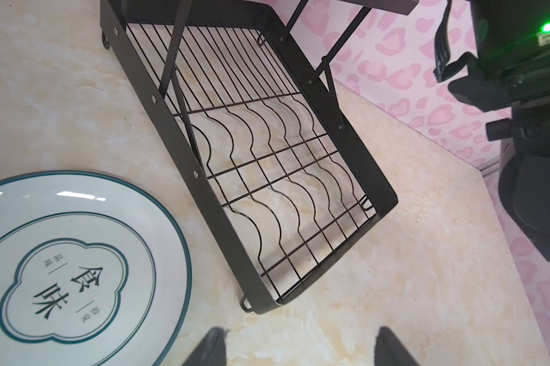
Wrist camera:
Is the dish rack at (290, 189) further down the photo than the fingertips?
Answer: no
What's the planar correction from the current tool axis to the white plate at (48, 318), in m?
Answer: 0.202 left; 0.102 down
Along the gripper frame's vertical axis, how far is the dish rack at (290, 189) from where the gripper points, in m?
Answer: 0.104 down
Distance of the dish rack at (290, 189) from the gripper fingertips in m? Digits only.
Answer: 0.329
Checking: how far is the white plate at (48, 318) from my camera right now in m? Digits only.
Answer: 0.223
